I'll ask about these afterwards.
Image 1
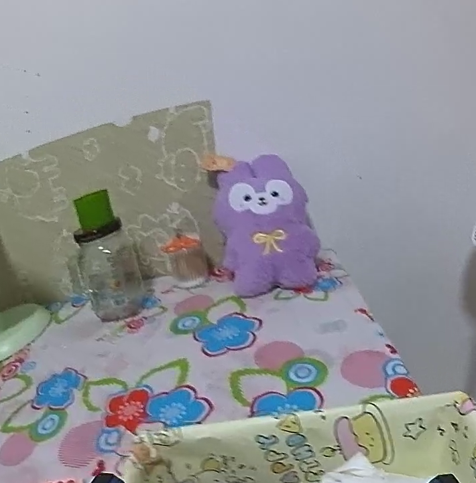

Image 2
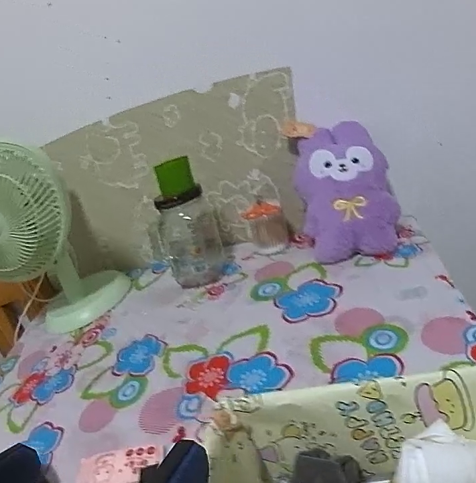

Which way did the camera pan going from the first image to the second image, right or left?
left
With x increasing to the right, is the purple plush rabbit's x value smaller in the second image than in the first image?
no
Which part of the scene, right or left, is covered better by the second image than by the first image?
left
